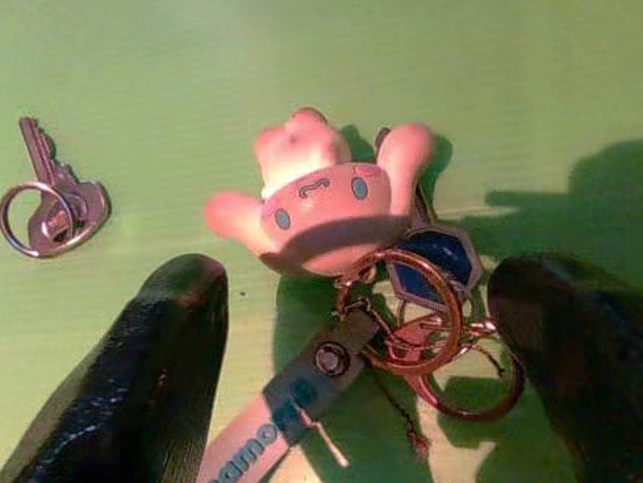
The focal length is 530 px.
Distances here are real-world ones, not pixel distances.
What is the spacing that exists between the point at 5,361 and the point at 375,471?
0.111 meters

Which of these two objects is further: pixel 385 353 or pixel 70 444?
pixel 385 353

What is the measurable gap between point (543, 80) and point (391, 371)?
81 millimetres

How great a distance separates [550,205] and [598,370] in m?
0.060

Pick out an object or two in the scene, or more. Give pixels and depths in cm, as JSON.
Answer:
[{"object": "keychain", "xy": [364, 287], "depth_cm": 13.0}]

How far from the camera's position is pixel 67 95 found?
0.571 ft

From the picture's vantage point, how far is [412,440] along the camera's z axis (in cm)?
11.9

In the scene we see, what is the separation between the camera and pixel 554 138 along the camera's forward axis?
126 millimetres

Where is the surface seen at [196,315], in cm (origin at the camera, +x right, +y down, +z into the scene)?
(-1.9, 1.1, 8.0)

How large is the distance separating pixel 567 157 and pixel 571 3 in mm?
42

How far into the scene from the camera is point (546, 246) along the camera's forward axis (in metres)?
0.121

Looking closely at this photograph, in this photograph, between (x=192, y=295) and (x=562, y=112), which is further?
(x=562, y=112)

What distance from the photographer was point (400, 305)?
126 millimetres

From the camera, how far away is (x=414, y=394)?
12.1 centimetres

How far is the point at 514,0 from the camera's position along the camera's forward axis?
0.453 feet

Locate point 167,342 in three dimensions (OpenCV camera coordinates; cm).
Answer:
(-2.0, 1.4, 7.1)

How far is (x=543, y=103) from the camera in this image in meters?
0.129

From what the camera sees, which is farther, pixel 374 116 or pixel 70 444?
pixel 374 116
